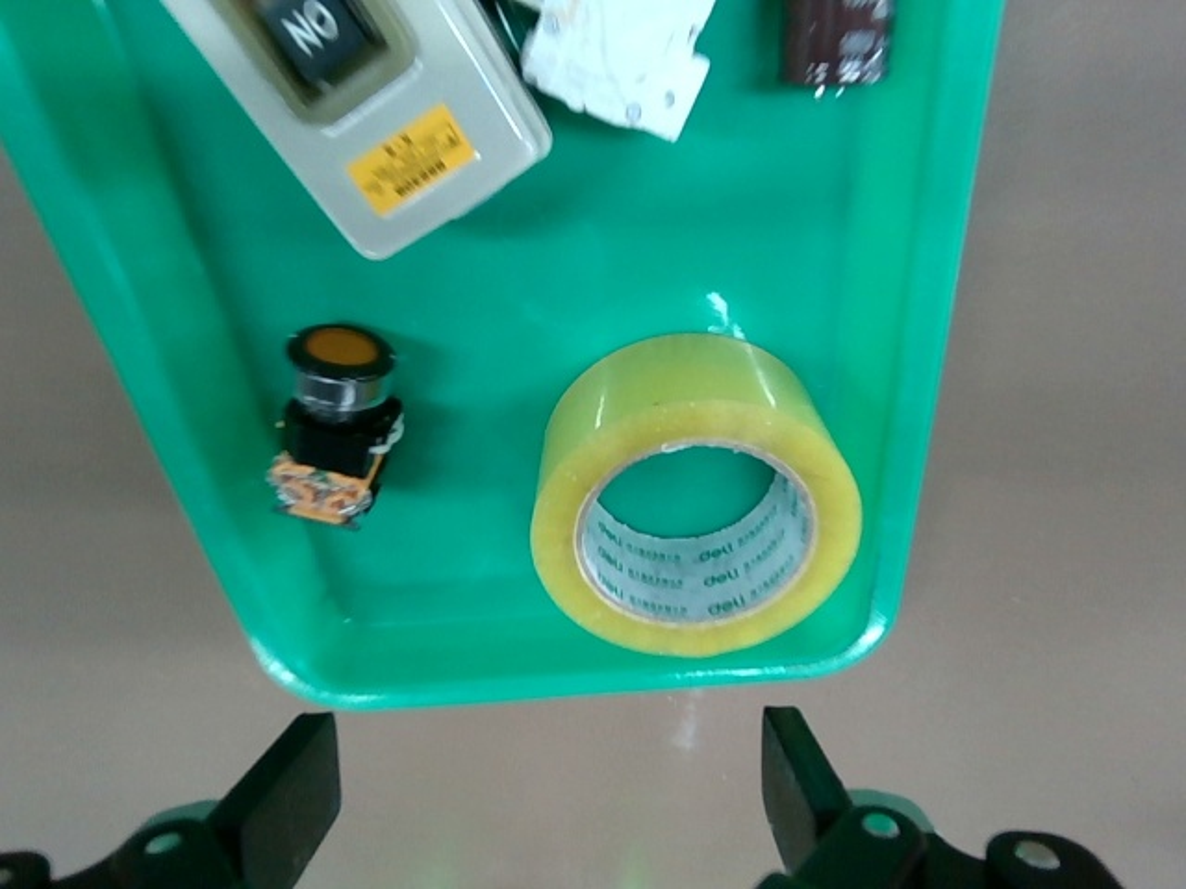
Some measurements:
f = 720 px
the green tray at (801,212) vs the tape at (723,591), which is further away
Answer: The tape
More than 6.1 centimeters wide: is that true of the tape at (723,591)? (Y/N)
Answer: Y
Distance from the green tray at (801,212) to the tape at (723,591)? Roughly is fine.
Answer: 14 centimeters
